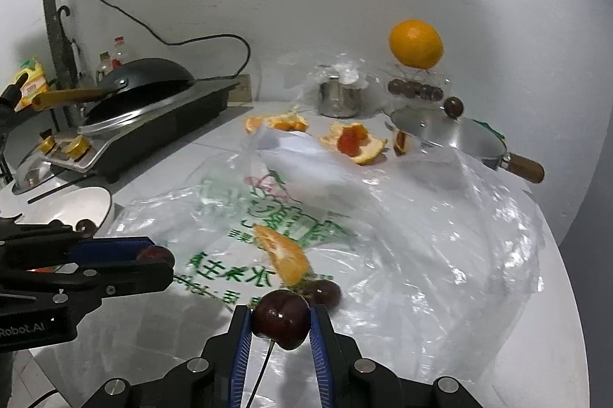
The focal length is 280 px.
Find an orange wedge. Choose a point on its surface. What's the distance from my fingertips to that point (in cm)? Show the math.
Where the fingertips would meet: at (281, 316), depth ≈ 12.9 cm
Orange wedge: at (287, 257), depth ≈ 20.9 cm
Ahead = object depth − fingertip depth = 20.9 − 12.9 = 8.0 cm
Right of the fingertips ≈ 0.5 cm
Down from the fingertips ≈ -2.3 cm
Total distance = √(ahead² + right² + down²) = √(8.0² + 0.5² + (-2.3)²) = 8.3 cm
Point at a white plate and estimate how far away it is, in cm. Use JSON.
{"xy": [88, 202], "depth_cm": 32.6}
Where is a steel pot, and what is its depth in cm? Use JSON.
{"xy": [432, 126], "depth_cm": 28.9}
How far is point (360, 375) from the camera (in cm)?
7.3
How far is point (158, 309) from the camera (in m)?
0.21
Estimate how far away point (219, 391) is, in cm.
7.0
